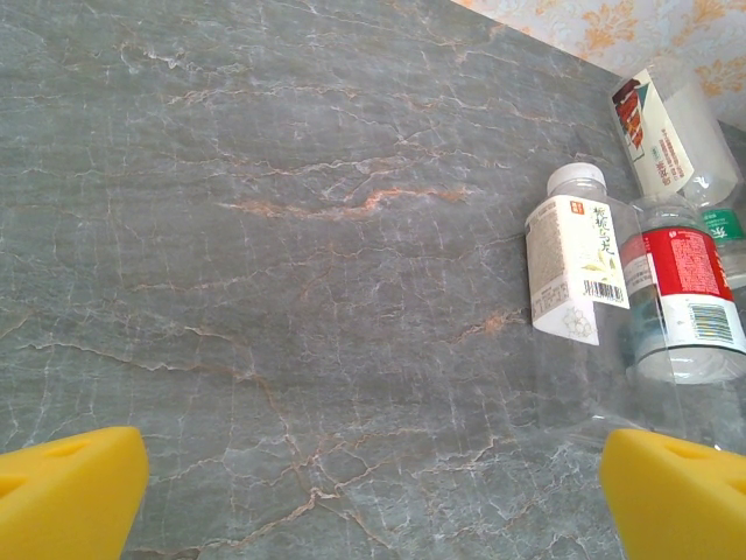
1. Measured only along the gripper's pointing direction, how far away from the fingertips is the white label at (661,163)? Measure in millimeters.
321 millimeters
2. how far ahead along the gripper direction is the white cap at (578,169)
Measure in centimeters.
26.5 centimeters
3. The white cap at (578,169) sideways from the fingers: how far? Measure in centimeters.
right: 14.7 centimeters
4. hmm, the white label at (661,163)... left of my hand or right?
right
